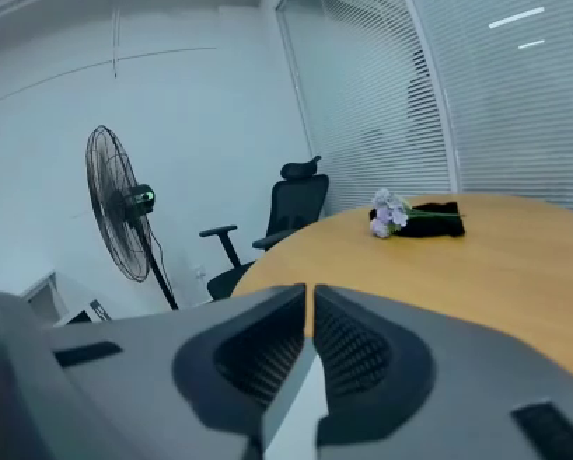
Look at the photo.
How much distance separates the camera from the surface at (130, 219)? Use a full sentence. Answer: The distance from the camera to the surface at (130, 219) is 99.7 cm.
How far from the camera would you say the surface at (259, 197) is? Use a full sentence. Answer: From where the picture was taken, the surface at (259, 197) is about 170.1 cm away.
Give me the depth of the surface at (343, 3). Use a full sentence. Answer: The surface at (343, 3) has a depth from the camera of 73.2 cm.
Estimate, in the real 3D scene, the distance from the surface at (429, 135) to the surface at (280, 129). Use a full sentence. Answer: A straight line from the surface at (429, 135) to the surface at (280, 129) would be 122.0 cm long.
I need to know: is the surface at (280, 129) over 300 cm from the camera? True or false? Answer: false
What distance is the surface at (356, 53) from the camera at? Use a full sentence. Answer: Seen from the camera, the surface at (356, 53) lies at a depth of 86.1 cm.
